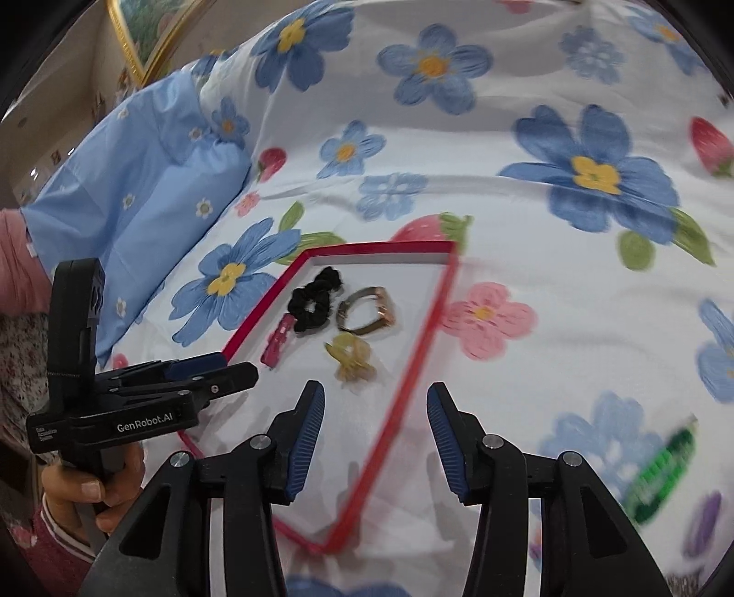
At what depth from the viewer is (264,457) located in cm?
7.1

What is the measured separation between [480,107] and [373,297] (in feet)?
1.12

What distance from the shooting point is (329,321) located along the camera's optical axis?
29.1 cm

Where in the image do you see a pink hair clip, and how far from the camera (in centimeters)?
(275,345), 27.4 centimeters

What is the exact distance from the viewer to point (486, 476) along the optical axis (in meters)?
0.07

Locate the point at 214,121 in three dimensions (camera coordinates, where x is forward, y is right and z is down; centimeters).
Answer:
(56.9, -45.0, -54.9)

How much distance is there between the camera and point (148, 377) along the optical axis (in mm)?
166

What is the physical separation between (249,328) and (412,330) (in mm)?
189

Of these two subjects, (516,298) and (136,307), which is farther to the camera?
(136,307)

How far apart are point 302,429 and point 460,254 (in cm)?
24.8

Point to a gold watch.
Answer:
[367,312]

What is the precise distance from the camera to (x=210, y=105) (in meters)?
0.53

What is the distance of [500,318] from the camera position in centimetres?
21.7

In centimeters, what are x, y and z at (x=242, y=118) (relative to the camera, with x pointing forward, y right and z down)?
(52.5, -32.4, -49.2)

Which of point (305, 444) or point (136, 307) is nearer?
point (305, 444)

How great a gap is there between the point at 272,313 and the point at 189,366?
14.1cm

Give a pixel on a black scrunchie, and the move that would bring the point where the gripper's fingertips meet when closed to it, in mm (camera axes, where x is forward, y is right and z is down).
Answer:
[314, 301], offset (169, -62, -51)

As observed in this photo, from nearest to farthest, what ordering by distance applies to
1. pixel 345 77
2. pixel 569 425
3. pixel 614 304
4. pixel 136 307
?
pixel 569 425 → pixel 614 304 → pixel 345 77 → pixel 136 307

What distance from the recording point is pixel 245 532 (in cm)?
4.4

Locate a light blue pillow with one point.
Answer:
(138, 184)

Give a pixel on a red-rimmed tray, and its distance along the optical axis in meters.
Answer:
[427, 331], 0.214 meters

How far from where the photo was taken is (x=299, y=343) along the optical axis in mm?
284
